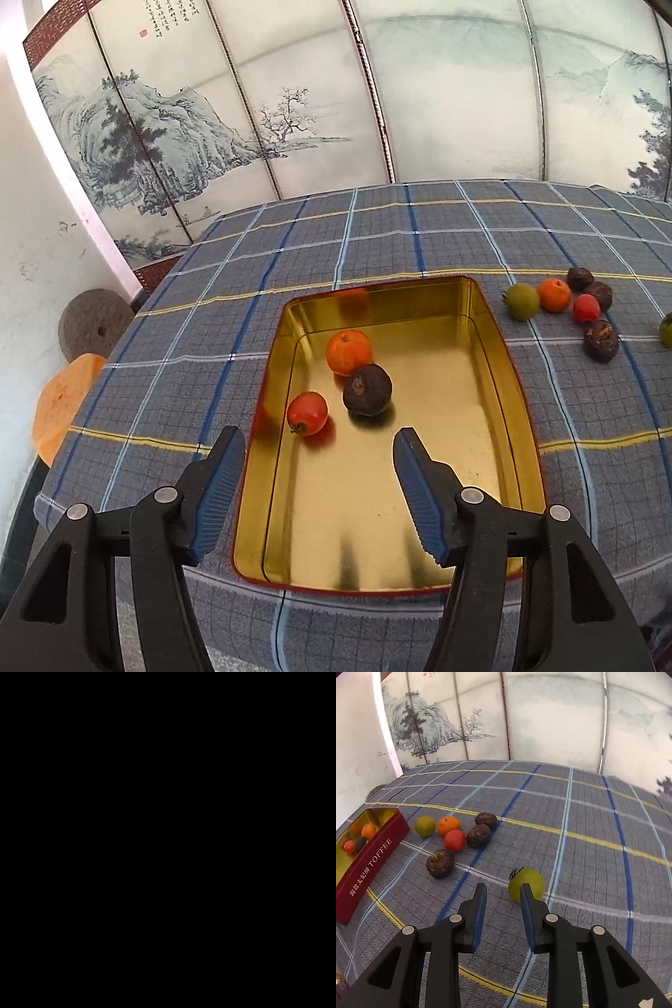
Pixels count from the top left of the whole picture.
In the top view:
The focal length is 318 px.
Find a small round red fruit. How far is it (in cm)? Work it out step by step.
Location: (309, 412)
Endpoints: (287, 424), (327, 404)
Size in the image = sqrt((327 - 287)^2 + (424 - 404)^2) = 45 px
Actual size: about 3.3 cm
Depth = focal length * actual size / size in the image = 318 * 3.3 / 45 = 23.3 cm
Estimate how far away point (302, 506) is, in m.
0.21
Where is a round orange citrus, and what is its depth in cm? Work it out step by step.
Location: (349, 353)
Endpoints: (326, 364), (369, 338)
Size in the image = sqrt((369 - 326)^2 + (364 - 338)^2) = 50 px
Actual size: about 4.0 cm
Depth = focal length * actual size / size in the image = 318 * 4.0 / 50 = 25.4 cm
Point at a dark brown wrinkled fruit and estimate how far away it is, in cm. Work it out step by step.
Location: (368, 389)
Endpoints: (353, 415), (382, 368)
Size in the image = sqrt((382 - 353)^2 + (415 - 368)^2) = 55 px
Actual size: about 4.1 cm
Depth = focal length * actual size / size in the image = 318 * 4.1 / 55 = 23.7 cm
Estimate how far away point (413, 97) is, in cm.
62.9
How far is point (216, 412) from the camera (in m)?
0.29
